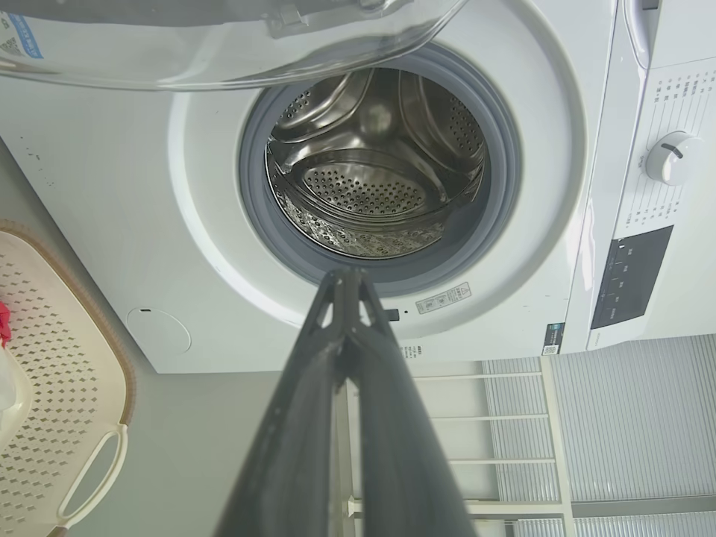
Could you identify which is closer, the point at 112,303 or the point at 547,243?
the point at 547,243

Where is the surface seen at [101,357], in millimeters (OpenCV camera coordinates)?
(-323, 112, 447)

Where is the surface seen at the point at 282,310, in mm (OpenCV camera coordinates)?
(-118, 66, 568)

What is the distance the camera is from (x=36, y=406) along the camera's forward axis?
0.455 m

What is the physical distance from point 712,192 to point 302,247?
54.2 cm

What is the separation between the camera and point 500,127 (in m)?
0.396

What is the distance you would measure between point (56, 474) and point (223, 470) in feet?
1.840

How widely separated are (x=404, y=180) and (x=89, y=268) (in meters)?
0.628

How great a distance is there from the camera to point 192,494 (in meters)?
0.786

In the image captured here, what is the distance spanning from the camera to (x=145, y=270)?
0.537m

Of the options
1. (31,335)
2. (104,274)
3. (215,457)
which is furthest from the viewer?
(215,457)

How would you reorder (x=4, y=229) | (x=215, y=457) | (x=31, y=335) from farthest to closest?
(x=215, y=457) > (x=31, y=335) > (x=4, y=229)

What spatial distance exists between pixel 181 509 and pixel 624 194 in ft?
3.138

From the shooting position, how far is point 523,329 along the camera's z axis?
53.1cm

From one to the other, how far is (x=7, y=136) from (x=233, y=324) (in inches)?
15.40

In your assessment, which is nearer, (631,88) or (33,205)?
(631,88)

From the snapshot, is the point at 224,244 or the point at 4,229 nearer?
the point at 4,229

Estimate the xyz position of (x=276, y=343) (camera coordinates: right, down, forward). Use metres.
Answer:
(-0.133, 0.122, 0.593)

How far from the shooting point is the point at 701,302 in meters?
0.549

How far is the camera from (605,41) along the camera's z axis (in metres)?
0.331

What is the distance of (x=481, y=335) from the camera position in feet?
1.782

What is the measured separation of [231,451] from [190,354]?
0.435 meters

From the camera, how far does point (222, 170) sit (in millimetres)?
452
